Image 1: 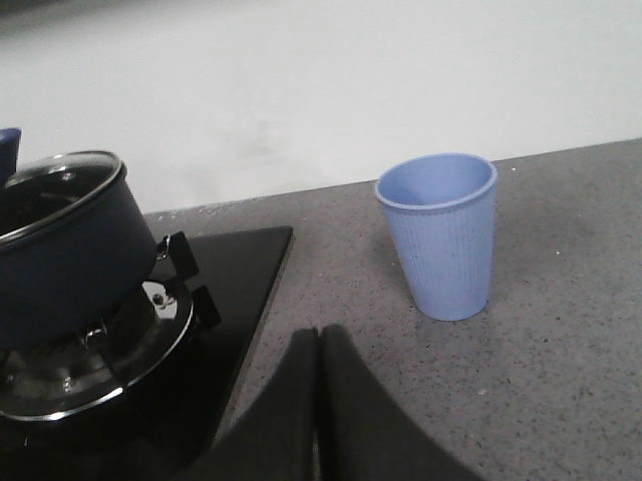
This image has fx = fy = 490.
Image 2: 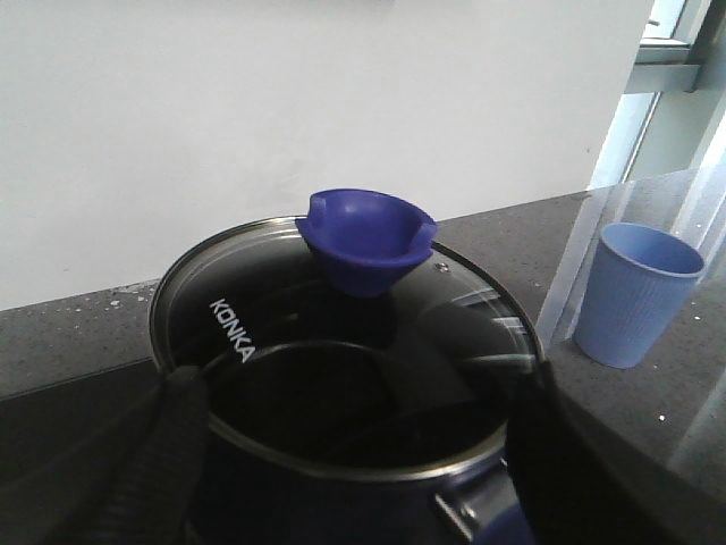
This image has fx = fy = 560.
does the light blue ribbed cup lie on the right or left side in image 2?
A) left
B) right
B
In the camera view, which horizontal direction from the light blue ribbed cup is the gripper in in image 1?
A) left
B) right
A
